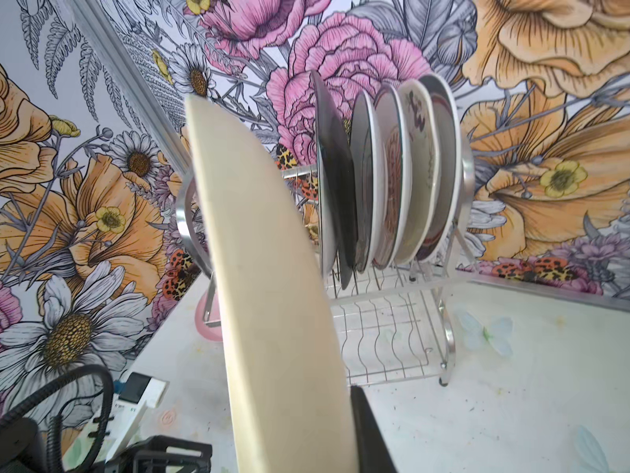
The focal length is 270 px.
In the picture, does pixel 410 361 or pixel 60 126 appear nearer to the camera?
pixel 410 361

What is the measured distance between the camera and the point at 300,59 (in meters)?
0.476

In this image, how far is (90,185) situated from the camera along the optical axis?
1.999ft

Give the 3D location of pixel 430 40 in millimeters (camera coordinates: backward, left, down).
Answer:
(-379, -166, -259)

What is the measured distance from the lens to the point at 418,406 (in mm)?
460

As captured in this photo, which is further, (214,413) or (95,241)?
(95,241)

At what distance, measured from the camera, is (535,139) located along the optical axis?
39.6 cm

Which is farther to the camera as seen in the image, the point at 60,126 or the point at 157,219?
the point at 157,219

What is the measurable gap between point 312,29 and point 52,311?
70.9cm

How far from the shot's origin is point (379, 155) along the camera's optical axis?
0.236m

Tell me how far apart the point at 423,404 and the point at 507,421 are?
137mm

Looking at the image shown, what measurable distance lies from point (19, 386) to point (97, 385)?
0.458 ft

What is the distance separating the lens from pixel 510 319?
20.42 inches

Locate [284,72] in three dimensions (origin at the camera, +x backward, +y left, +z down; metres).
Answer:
(-0.504, 0.054, -0.278)

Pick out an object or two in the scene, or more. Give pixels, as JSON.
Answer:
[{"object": "cream plate", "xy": [265, 266]}]

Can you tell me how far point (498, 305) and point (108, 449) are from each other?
2.258ft

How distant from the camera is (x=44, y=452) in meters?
0.273

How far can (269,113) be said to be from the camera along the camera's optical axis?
0.576 meters
